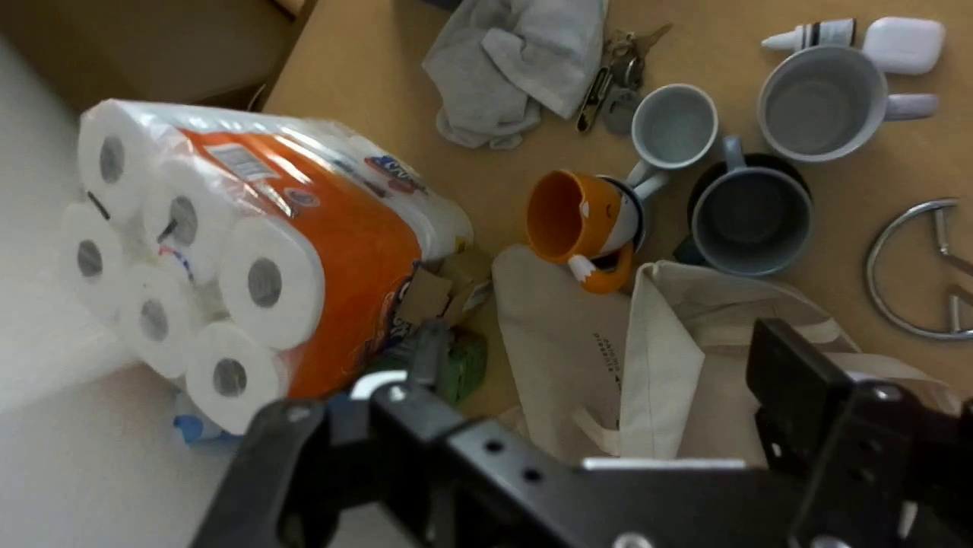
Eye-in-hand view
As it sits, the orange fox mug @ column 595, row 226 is 168 mm tall.
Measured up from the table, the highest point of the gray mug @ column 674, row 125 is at 90 mm.
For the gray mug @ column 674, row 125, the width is 80 mm.
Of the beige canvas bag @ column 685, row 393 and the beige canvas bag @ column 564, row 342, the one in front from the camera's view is the beige canvas bag @ column 685, row 393.
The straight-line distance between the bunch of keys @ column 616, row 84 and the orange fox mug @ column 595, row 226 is 206 mm.
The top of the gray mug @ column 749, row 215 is 165 mm above the table.
